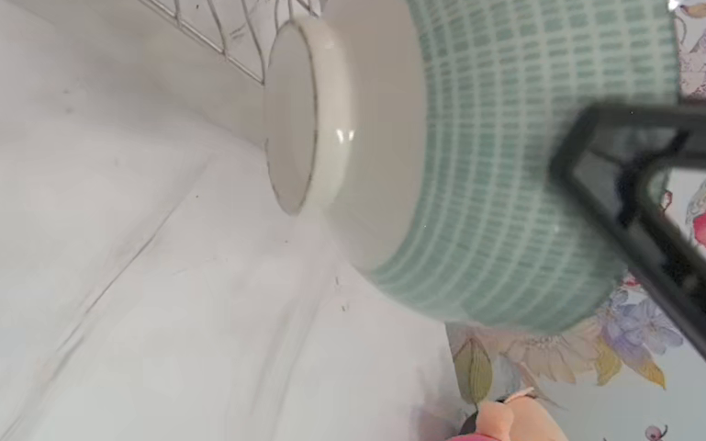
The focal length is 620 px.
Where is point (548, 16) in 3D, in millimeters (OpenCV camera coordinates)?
(36, -38, 137)

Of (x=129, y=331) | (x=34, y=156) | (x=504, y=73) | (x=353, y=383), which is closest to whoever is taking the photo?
(x=504, y=73)

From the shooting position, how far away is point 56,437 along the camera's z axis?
0.668 feet

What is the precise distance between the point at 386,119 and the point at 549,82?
0.03 meters

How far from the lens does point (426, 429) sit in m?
0.59

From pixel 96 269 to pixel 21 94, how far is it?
0.239ft

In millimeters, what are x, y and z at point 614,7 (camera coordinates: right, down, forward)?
(47, -38, 137)

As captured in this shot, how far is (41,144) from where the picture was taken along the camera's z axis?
21.9cm

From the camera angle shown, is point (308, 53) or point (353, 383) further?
point (353, 383)

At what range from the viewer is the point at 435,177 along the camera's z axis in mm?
147

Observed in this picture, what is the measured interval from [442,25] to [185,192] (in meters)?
0.20

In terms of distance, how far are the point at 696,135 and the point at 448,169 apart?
0.04 meters

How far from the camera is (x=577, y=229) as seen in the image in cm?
14.5

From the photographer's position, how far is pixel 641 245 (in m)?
0.14

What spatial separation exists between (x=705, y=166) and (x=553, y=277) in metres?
0.03

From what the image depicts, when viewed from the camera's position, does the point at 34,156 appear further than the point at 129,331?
No

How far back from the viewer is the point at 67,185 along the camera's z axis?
22.9 cm

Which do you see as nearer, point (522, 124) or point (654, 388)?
point (522, 124)

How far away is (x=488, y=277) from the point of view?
0.15m

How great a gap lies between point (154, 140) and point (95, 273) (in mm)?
80

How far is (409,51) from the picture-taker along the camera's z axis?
146 mm

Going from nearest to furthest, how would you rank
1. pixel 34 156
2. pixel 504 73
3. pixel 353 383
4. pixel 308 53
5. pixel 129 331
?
1. pixel 504 73
2. pixel 308 53
3. pixel 34 156
4. pixel 129 331
5. pixel 353 383

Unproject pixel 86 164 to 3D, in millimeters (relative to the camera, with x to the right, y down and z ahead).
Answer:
(-111, -22, 242)
